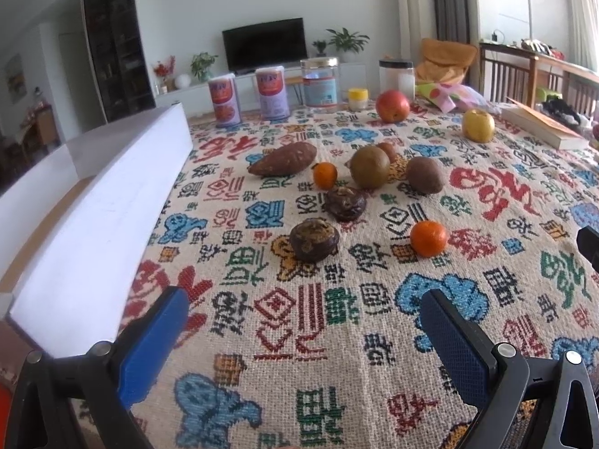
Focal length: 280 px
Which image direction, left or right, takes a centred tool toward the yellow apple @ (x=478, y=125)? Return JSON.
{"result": "right"}

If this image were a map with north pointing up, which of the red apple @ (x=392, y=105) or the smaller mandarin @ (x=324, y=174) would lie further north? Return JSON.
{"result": "the red apple"}

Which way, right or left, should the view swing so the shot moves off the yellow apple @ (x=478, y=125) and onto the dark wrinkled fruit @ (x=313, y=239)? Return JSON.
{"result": "left"}

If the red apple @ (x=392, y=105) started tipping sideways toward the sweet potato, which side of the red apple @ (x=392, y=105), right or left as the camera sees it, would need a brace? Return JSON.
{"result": "left"}

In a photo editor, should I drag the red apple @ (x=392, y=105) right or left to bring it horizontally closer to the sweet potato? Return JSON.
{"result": "left"}

